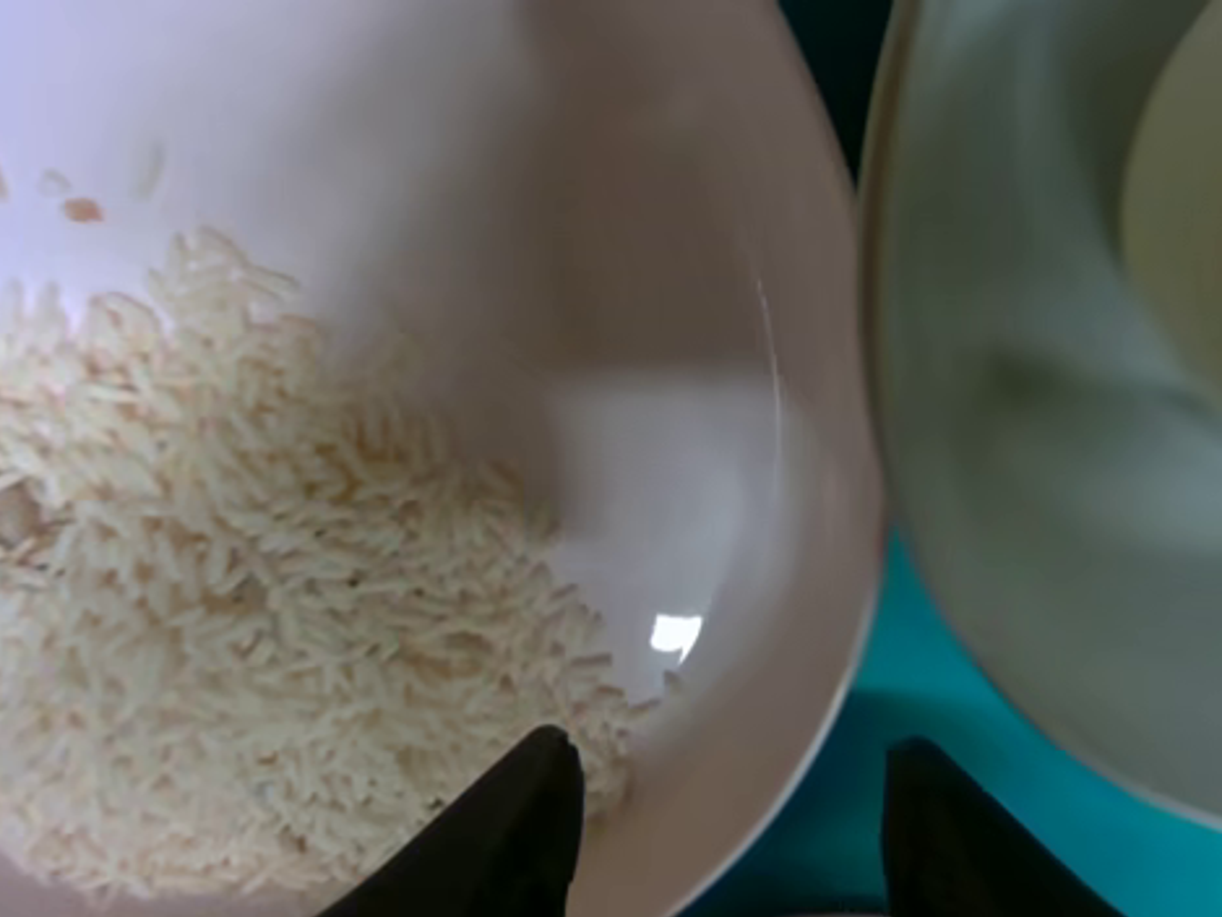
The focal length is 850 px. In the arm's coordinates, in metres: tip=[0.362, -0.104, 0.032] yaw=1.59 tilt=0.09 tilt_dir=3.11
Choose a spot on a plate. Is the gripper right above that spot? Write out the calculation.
Plate: pixel (543, 170)
Where the gripper would land: (727, 634)
Gap right in the image ~ -0.023 m
Gap up in the image ~ 0.063 m
Image right, in the arm's axes = (cos(yaw), sin(yaw)) = (cos(1.59), sin(1.59)) = (-0.019, 1.000)
Image up, in the arm's axes = (-sin(yaw), cos(yaw)) = (-1.000, -0.019)
Move = gap right * image right + gap up * image up = -0.023 * (-0.019, 1.000) + 0.063 * (-1.000, -0.019) = (-0.063, -0.024) m
Goal = tip + move = (0.362, -0.104) + (-0.063, -0.024) = (0.299, -0.128) m
Length of the move = sqrt((-0.063)**2 + (-0.024)**2) = 0.067 m
Lined up (within 0.02 m)? 0.067 >= 0.02, so no
